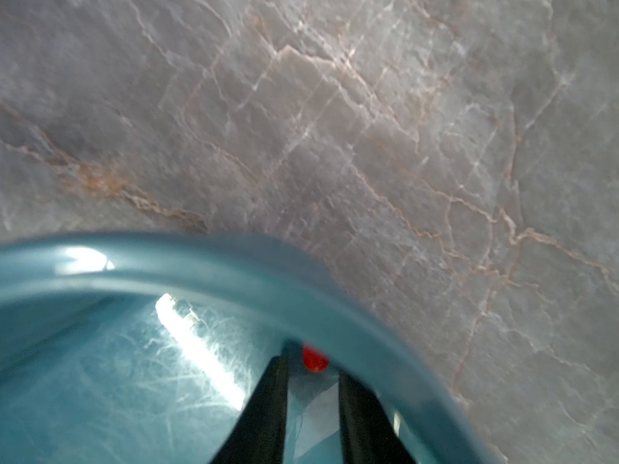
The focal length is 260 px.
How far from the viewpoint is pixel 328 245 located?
94 mm

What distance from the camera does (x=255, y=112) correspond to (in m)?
0.086

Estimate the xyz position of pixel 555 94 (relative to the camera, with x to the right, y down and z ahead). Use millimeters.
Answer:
(85, -44, 89)

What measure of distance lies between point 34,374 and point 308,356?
0.101 meters

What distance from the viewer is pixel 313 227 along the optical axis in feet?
0.305

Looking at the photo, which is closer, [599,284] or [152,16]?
[152,16]

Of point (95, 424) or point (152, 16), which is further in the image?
point (95, 424)

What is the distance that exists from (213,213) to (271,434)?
6.4 centimetres

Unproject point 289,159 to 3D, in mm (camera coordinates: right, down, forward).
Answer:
(-7, -23, 89)

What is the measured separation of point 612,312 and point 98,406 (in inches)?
8.00

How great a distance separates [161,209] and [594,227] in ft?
0.519

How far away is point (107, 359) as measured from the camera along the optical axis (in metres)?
0.097

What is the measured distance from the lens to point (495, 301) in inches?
3.96

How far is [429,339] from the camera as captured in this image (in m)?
0.102

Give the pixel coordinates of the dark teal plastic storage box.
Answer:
(219, 260)

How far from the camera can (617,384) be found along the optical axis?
10.9cm

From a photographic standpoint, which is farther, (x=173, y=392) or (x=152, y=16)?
(x=173, y=392)

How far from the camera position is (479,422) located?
109mm
